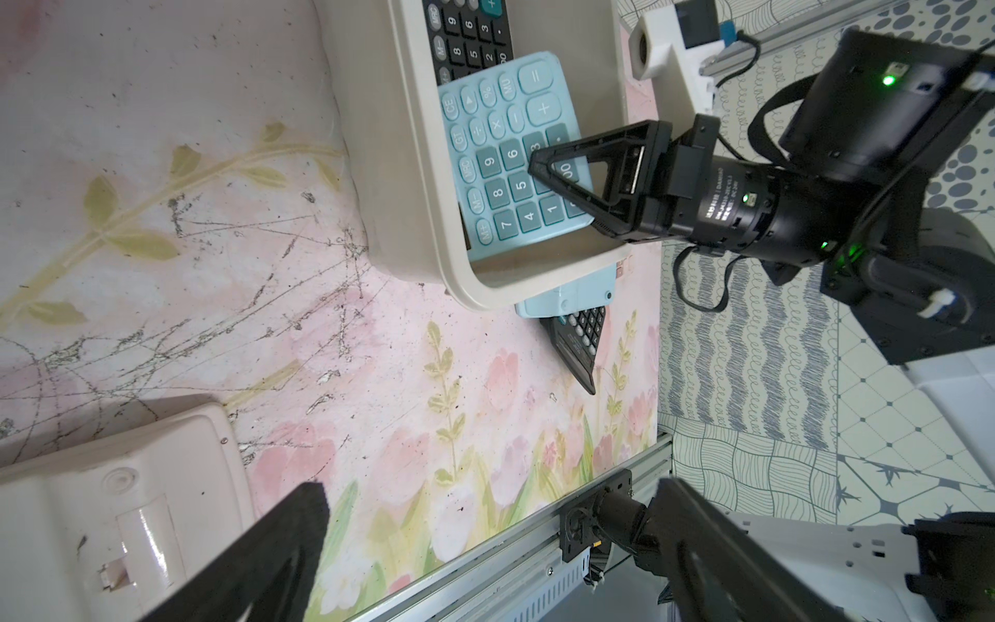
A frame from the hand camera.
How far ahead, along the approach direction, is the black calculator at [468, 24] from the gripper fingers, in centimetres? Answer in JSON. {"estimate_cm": 30.0}
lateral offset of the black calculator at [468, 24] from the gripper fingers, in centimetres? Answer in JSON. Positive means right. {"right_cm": -1.9}
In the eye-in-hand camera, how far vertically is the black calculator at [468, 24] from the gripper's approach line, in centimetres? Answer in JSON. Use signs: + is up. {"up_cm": 15.1}
